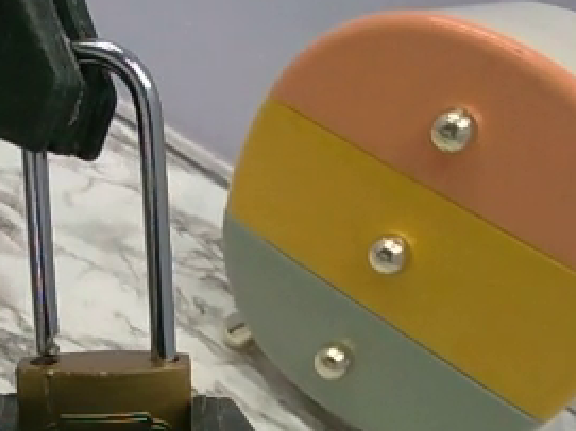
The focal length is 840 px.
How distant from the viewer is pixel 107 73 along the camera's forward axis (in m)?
0.137

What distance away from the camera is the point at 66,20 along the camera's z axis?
13.8cm

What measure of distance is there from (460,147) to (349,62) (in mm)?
77

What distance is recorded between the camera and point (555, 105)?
1.348 feet

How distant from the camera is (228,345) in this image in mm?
568

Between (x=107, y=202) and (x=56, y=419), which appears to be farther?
(x=107, y=202)

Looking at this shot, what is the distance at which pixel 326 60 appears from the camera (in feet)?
1.529

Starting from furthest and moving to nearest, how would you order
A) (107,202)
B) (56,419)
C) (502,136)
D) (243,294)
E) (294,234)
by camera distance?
(107,202)
(243,294)
(294,234)
(502,136)
(56,419)

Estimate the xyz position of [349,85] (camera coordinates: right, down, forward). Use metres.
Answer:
(0.031, -0.067, 0.462)

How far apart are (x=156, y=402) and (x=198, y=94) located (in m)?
0.692

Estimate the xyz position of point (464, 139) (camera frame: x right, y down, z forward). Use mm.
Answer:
(82, -35, 425)

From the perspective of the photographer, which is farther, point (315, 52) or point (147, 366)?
point (315, 52)

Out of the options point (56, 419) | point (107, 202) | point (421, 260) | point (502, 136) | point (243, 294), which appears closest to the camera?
point (56, 419)

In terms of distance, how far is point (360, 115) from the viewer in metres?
0.462

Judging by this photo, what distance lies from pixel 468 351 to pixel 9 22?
0.370m

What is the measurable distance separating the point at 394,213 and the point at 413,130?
0.045 meters

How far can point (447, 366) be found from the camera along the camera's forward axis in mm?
466

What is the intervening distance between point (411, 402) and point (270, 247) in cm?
12.1

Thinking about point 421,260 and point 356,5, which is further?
point 356,5

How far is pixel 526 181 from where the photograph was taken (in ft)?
1.392

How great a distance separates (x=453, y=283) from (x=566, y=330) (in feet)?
0.192

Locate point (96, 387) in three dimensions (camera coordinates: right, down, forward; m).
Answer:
(-0.032, 0.028, 0.134)

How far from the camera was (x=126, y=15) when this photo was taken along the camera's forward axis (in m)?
0.833
